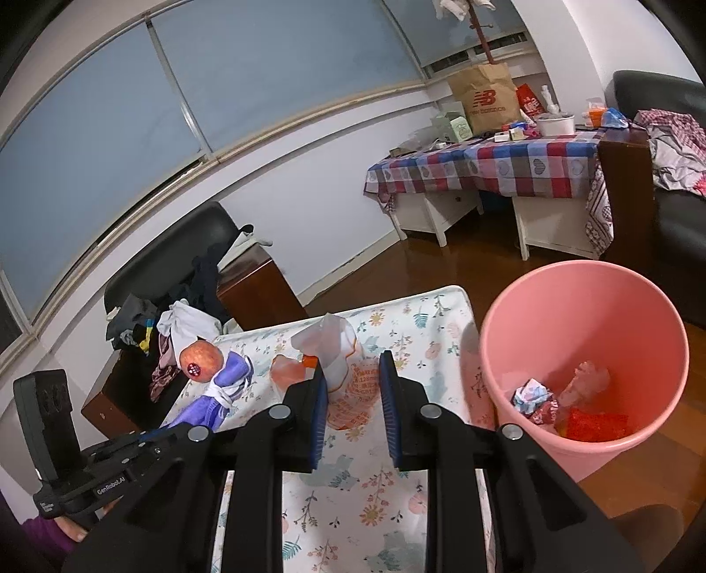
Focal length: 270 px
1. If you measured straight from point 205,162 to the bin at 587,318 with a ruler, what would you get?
About 150.4 centimeters.
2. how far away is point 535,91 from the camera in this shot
95.3 centimeters or so.
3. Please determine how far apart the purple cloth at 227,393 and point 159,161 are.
Approximately 139.9 centimeters.
